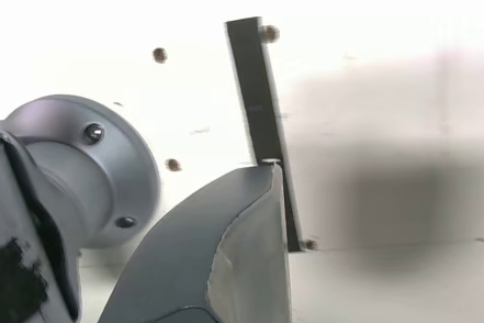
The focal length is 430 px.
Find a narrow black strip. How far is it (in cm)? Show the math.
Location: (254, 75)
Endpoints: (251, 139), (282, 132)
Span in the image = √((282 − 251)² + (139 − 132)²) = 32 px
Physical span ≈ 1.9 cm
Depth = focal length × physical span ÷ span in the image = 430 × 1.9 ÷ 32 = 25.5 cm
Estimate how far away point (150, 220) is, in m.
0.286
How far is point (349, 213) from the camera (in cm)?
27.5
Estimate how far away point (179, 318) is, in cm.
7.4
